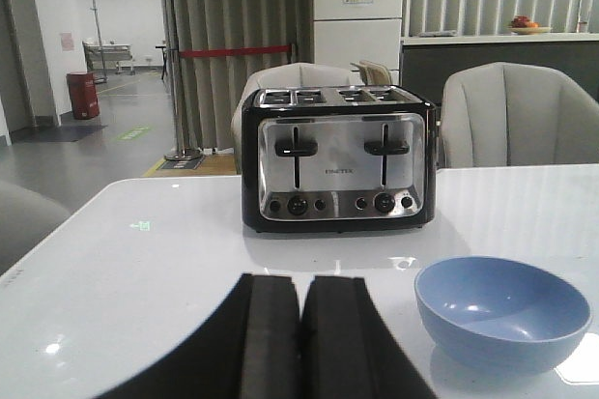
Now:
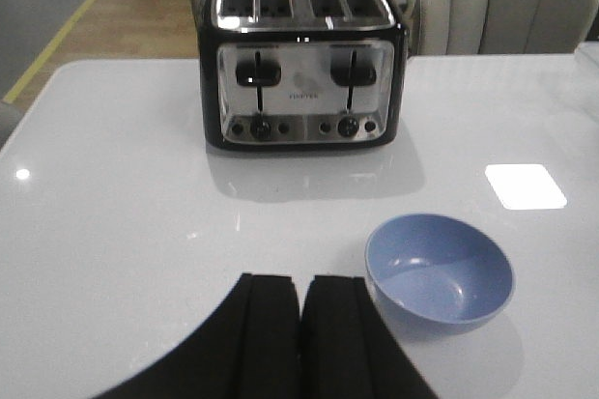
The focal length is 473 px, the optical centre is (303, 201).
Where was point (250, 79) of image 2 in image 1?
[288, 151]
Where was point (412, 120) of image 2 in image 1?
[448, 209]
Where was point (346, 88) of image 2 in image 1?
[380, 161]
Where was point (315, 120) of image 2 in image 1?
[351, 196]
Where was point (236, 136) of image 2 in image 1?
[273, 213]
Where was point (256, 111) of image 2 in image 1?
[293, 188]
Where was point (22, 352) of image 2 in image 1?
[28, 395]
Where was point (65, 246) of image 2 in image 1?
[92, 306]
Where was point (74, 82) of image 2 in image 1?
[123, 192]
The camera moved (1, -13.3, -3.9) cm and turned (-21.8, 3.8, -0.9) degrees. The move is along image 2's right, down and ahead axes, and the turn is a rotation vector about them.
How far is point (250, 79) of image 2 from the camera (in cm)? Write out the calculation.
Same point in image 1: (288, 151)
Lens distortion: small
Without the rotation = (288, 151) rotated by (21.8, -3.8, 0.9) degrees = (255, -50)
Disparity in y = -50 − 79 = -129 px
Pixels from centre = -50 − 201 = -251 px
Depth = (focal length × move down − pixels from centre × move ahead) ÷ disparity = (473 × (-13.3) − (-251) × (-3.9)) ÷ (-129) = (-6290.9 − 978.9) ÷ (-129) = -7269.8 ÷ (-129) = 56.4 cm
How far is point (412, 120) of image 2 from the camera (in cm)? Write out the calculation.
Same point in image 1: (448, 209)
Lens distortion: small
Without the rotation = (448, 209) rotated by (21.8, -3.8, 0.9) degrees = (424, 25)
Disparity in y = 25 − 120 = -95 px
Pixels from centre = 25 − 201 = -176 px
Depth = (focal length × move down − pixels from centre × move ahead) ÷ disparity = (473 × (-13.3) − (-176) × (-3.9)) ÷ (-95) = (-6290.9 − 686.4) ÷ (-95) = -6977.3 ÷ (-95) = 73.4 cm
